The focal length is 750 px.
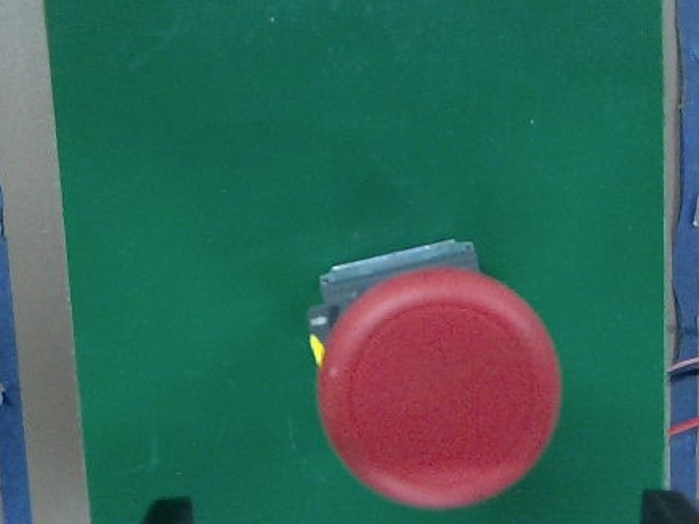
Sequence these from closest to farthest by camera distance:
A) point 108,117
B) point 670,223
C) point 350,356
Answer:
1. point 350,356
2. point 108,117
3. point 670,223

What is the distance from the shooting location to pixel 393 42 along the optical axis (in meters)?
0.180

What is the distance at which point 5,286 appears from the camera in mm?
256

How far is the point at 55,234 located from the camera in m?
0.254

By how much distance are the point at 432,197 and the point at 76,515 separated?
0.584ft

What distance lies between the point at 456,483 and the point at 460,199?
71mm

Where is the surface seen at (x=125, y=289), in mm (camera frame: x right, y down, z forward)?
(-54, 7, 182)

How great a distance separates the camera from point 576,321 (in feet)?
0.622

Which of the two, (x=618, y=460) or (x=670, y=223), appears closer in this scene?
(x=618, y=460)

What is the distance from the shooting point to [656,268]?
0.187 metres

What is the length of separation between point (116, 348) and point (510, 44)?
122 millimetres

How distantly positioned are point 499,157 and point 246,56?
6.6 cm

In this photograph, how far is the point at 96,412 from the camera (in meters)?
0.186

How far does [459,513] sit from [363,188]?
8.8 cm

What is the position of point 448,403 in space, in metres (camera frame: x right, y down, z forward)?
(0.019, 0.027, 0.142)

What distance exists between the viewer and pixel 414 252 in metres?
0.185

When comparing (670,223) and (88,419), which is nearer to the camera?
(88,419)

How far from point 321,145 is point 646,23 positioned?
3.35 inches

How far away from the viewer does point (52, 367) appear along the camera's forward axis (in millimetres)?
260

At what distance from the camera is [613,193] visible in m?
0.185

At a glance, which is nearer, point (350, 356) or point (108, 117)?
point (350, 356)

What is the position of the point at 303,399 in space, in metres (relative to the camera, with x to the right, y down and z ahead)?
(-0.012, 0.035, 0.190)

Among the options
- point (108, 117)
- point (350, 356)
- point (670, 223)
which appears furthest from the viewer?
point (670, 223)
